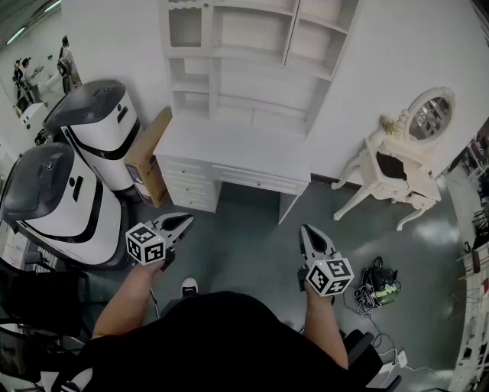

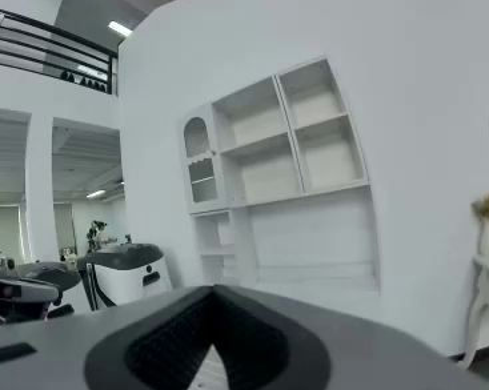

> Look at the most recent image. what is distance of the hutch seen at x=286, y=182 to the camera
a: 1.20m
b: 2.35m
a: 1.20m
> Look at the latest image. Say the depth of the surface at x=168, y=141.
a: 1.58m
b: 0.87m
a: 1.58m
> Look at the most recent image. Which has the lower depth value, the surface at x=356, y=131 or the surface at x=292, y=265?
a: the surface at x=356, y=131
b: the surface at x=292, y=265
a: the surface at x=356, y=131
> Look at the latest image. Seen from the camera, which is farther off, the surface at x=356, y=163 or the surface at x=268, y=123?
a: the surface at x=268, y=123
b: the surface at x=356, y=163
a: the surface at x=268, y=123
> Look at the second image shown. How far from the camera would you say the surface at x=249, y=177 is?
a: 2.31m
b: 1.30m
b: 1.30m
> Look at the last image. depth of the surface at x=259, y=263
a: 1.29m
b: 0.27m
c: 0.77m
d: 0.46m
a: 1.29m
